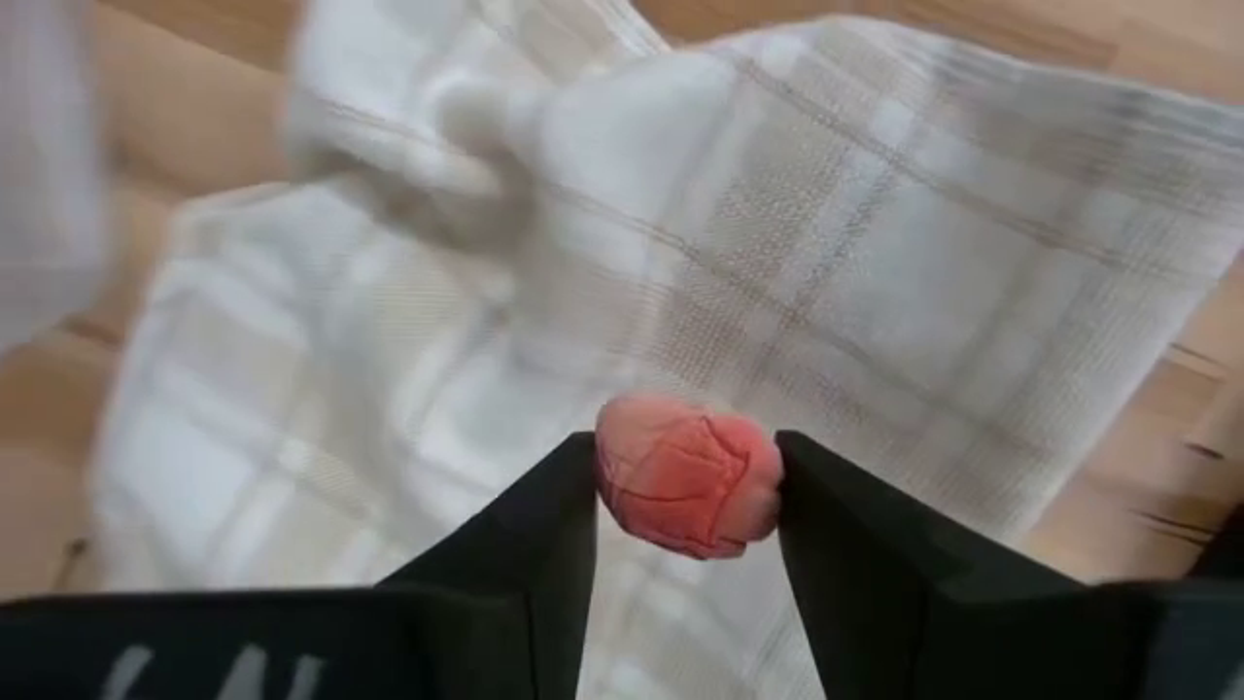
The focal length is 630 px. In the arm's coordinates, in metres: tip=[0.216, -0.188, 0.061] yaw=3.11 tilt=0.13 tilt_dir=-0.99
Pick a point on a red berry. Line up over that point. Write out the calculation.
Red berry: pixel (685, 477)
Going straight down, the gripper lands at: (694, 457)
Gap right in the picture ≈ -0.002 m
Gap up in the picture ≈ 0.003 m
Picture right, in the arm's axes = (cos(yaw), sin(yaw)) = (cos(3.11), sin(3.11)) = (-1.000, 0.032)
Picture up, in the arm's axes = (-sin(yaw), cos(yaw)) = (-0.032, -1.000)
Move = gap right * picture right + gap up * picture up = -0.002 * (-1.000, 0.032) + 0.003 * (-0.032, -1.000) = (0.002, -0.003) m
Goal = tip + move = (0.216, -0.188) + (0.002, -0.003) = (0.218, -0.191) m
Length of the move = sqrt(0.002^2 + (-0.003)^2) = 0.004 m
Lined up already (within 0.02 m)? 0.004 < 0.02, so yes
